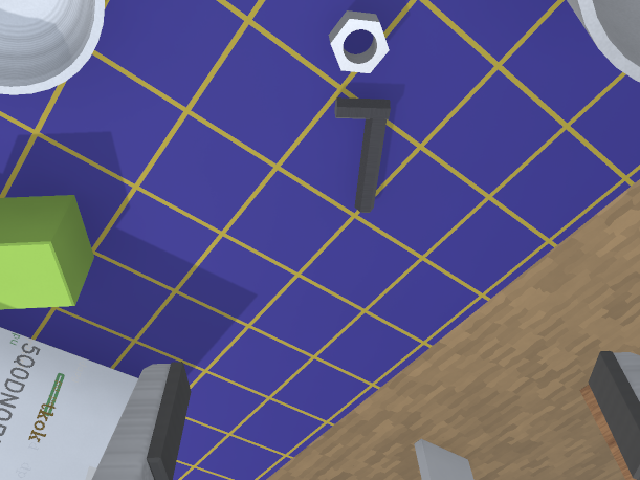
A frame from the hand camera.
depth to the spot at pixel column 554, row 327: 172.6 centimetres.
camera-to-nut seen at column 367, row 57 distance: 22.0 centimetres.
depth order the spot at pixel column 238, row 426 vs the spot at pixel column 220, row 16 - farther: The spot at pixel column 238, row 426.
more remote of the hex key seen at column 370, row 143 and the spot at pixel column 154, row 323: The spot at pixel column 154, row 323.
